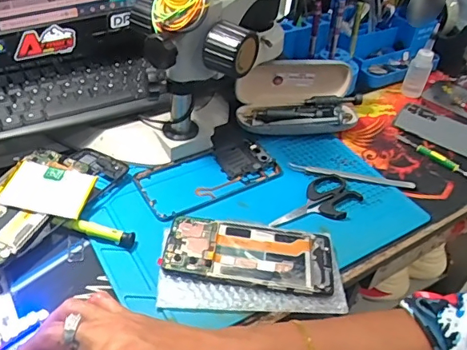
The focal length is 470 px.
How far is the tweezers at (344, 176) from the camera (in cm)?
56.9
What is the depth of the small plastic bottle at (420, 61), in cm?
69.3
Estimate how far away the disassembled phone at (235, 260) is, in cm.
46.6
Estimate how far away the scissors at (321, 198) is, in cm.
52.5
